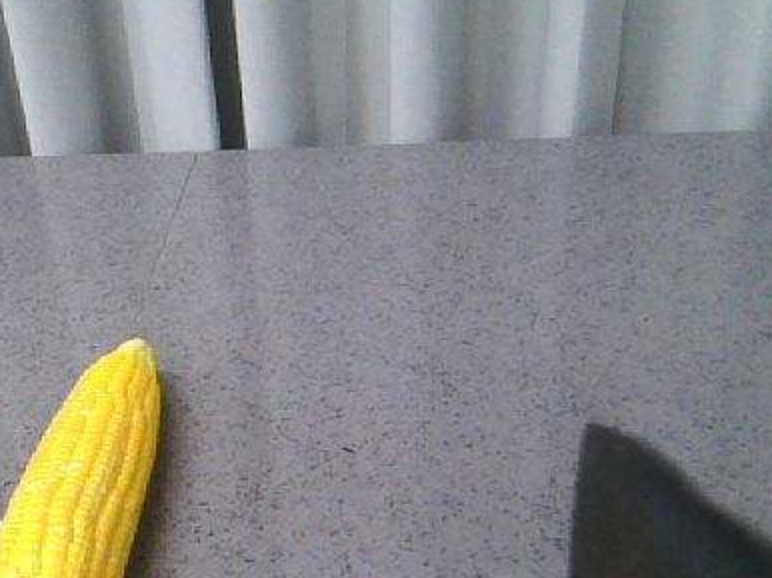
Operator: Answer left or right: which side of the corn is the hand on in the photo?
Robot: right
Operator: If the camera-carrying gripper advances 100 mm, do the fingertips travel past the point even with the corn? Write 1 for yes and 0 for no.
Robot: 0
